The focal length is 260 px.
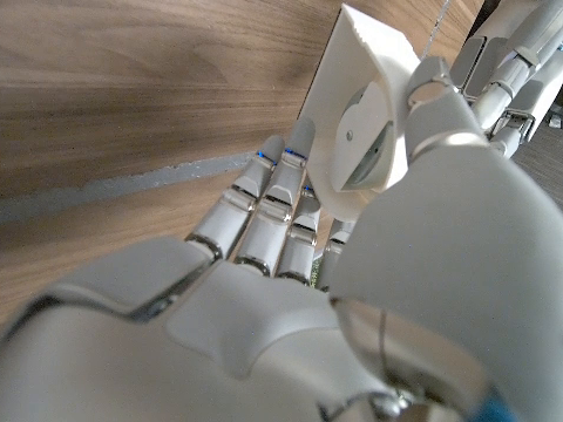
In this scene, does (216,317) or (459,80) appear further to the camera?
(459,80)

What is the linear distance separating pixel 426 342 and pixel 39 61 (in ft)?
0.767

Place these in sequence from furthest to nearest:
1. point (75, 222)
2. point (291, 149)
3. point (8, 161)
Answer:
1. point (75, 222)
2. point (8, 161)
3. point (291, 149)

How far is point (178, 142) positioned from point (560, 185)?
2239 millimetres

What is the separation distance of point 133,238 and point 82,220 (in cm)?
4.7

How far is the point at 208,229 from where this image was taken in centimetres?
10.5

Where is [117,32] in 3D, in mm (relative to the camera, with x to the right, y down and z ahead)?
(-104, -107, 190)

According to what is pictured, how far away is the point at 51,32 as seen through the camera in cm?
17.2

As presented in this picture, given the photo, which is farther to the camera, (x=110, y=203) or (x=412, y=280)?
(x=110, y=203)

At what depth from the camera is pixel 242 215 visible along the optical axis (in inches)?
4.56

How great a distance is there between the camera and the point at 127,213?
0.849 feet

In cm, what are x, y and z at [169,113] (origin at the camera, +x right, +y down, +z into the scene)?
(-9.2, -7.6, 23.7)

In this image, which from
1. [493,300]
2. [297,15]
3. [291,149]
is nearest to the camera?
[493,300]

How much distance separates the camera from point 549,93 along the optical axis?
0.634 feet

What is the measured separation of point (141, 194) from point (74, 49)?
10.9 cm

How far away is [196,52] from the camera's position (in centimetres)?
22.6

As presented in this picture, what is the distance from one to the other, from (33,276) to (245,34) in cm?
25.4

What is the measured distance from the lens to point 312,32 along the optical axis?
0.961ft

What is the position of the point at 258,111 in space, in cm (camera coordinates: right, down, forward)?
(-2.3, -10.1, 29.9)

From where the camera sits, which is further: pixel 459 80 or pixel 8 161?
pixel 459 80

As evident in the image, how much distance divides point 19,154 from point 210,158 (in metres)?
0.135

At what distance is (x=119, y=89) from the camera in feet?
0.676

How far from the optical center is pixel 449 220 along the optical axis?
0.056 metres
